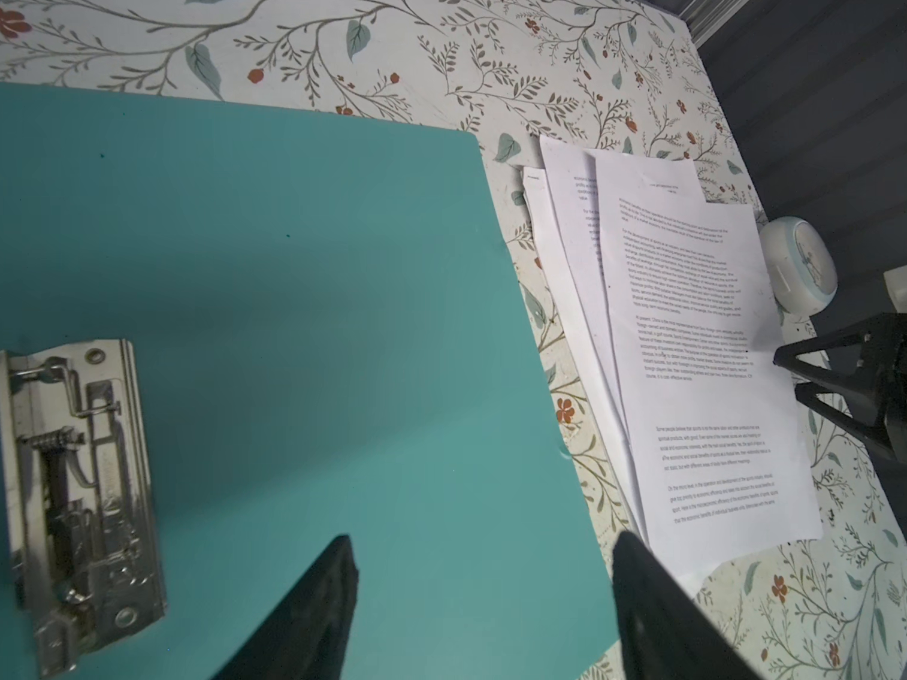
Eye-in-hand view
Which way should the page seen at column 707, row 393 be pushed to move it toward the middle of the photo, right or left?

left

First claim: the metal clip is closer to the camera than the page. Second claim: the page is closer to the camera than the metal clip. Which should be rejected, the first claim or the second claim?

the second claim

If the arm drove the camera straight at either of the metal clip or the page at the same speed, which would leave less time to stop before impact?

the metal clip

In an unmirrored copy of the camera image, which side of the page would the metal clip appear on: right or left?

left

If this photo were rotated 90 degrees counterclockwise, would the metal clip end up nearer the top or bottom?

bottom

